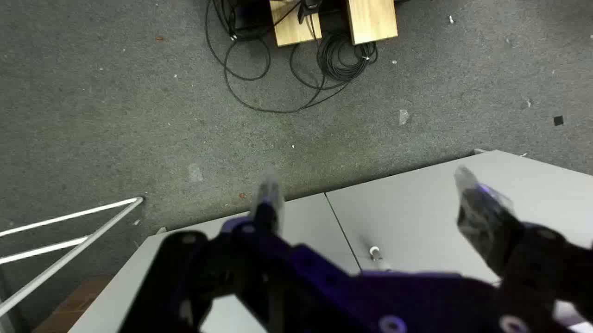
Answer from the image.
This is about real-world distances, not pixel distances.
[INFO] measured distance point <47, 181> to point <268, 115>: 0.84 metres
[INFO] lens-to-point <196, 140> distance: 1.28 metres
[INFO] point <196, 140> → point <367, 44> length: 0.74 metres
[INFO] point <268, 115> observed depth: 1.30 metres
[INFO] point <47, 181> distance to camera: 1.24 metres
[INFO] point <257, 96> distance from lens: 1.28 metres
[INFO] point <264, 144> depth from viewpoint: 1.32 metres
